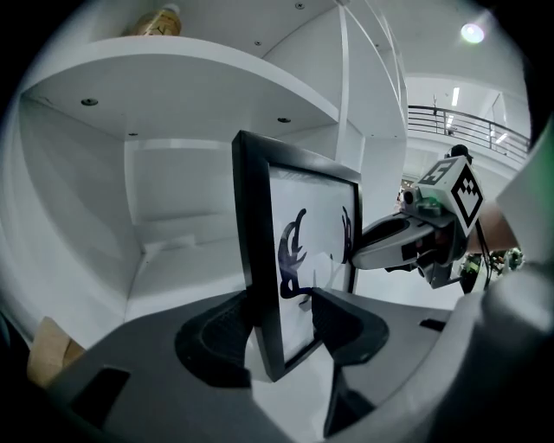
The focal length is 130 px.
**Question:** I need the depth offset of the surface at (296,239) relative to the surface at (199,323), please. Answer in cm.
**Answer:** 4.5

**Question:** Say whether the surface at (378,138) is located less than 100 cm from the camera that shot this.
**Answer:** yep

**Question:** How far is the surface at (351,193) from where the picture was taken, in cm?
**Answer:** 12.0

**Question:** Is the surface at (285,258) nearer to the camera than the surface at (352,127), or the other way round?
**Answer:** surface at (285,258)

